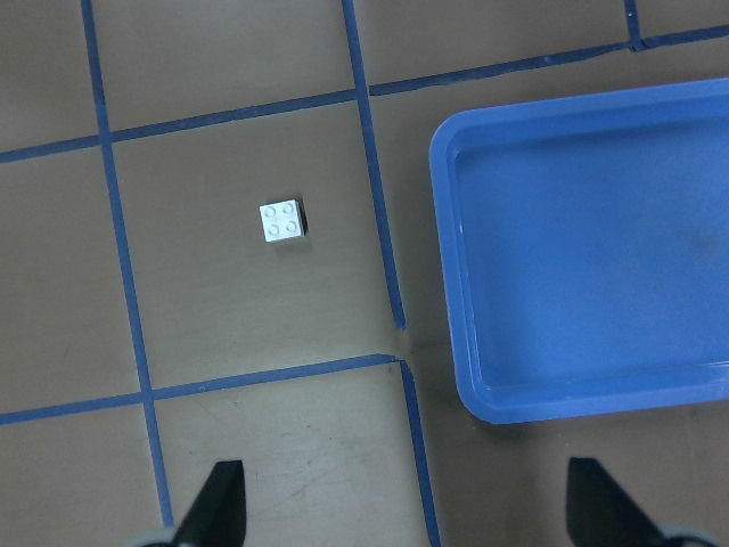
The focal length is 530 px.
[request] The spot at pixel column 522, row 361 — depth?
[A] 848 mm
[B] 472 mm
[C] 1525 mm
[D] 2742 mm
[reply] B
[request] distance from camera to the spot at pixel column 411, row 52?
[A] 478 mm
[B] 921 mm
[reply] A
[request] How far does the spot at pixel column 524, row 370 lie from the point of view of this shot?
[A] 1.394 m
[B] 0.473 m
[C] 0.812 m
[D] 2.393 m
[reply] B
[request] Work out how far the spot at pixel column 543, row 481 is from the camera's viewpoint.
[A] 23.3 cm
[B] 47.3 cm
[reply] B
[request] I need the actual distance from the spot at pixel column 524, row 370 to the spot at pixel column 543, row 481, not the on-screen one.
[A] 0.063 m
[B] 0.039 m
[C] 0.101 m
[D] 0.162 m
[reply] C
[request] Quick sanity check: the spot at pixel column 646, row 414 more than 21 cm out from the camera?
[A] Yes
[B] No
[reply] A
